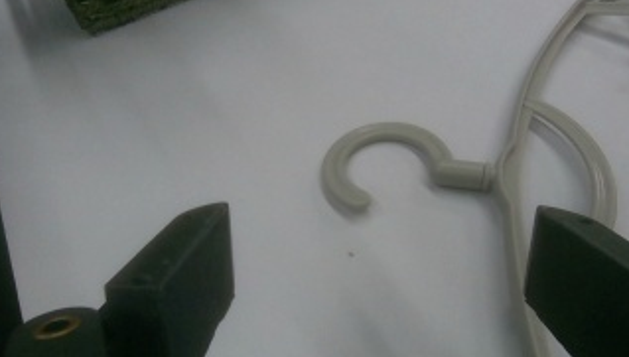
Operator: Need depth of the hook from the camera. Roughly is fine. Reply in plain English.
Robot: The distance from the camera to the hook is 23 cm.
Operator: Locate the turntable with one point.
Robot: The camera can't see the turntable from here.
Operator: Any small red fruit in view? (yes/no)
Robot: No.
